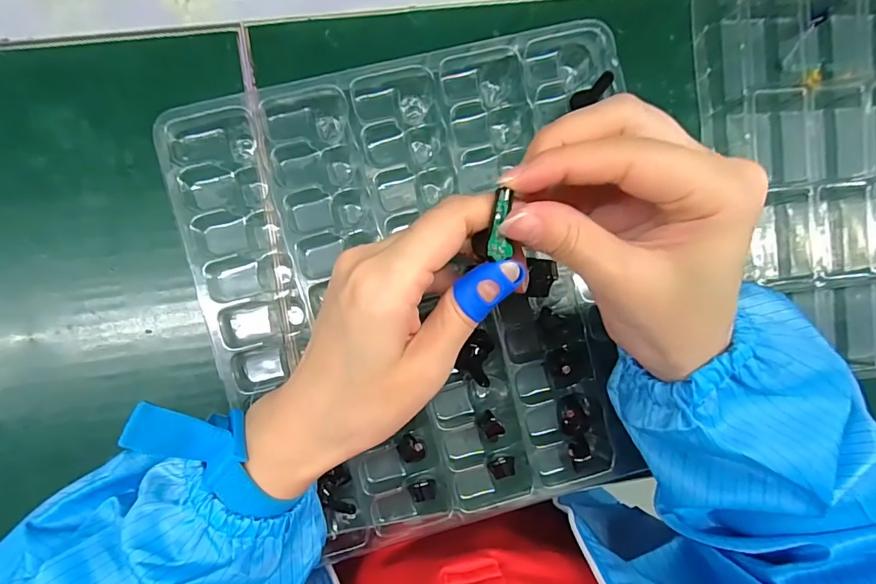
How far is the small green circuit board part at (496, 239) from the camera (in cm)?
17.2
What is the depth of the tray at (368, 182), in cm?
26.6
